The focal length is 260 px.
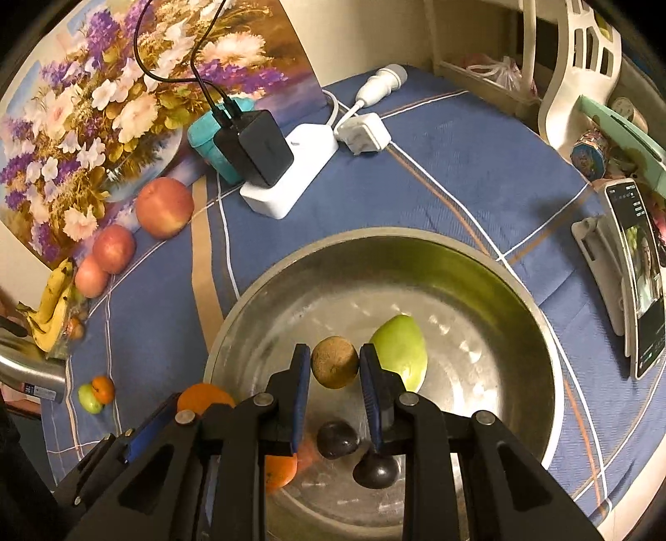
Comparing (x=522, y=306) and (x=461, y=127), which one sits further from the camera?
(x=461, y=127)

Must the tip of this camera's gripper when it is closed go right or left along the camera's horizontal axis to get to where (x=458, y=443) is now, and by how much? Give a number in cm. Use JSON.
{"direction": "right", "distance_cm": 4.0}

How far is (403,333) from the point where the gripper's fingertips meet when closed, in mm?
41

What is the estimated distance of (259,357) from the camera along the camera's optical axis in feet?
0.592

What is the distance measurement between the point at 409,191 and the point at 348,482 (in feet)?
0.788

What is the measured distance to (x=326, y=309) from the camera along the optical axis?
7.34 inches

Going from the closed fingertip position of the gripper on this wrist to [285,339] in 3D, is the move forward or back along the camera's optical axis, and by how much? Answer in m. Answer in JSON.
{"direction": "forward", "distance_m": 0.056}

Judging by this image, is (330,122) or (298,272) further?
(330,122)

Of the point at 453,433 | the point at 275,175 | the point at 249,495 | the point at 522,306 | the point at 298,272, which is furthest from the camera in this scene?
the point at 275,175

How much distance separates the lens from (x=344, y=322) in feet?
0.596

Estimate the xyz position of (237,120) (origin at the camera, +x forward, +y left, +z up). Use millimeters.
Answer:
(168, 77, 136)

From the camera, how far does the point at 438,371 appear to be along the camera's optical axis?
15.3cm

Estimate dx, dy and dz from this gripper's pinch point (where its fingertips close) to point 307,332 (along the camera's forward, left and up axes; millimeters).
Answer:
(55, 19, 2)

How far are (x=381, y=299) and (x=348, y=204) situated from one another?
9.8 centimetres

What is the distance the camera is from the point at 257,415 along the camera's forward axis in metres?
0.069

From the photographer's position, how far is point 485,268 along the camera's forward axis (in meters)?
0.138

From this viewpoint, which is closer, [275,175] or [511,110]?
[275,175]

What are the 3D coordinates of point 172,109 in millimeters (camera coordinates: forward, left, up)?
(228, 213, 235)

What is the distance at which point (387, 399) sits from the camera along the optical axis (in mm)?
79

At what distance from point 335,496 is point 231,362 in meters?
0.124

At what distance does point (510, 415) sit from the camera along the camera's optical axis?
4.75 inches

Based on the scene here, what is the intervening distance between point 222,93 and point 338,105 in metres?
0.194

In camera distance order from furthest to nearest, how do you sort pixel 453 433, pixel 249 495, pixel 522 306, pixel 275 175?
1. pixel 275 175
2. pixel 522 306
3. pixel 453 433
4. pixel 249 495

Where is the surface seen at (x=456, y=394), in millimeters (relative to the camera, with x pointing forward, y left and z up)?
(143, -82, -72)

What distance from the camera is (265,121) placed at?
17.2cm

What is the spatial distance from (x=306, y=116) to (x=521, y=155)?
289 mm

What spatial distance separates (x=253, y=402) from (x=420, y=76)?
485mm
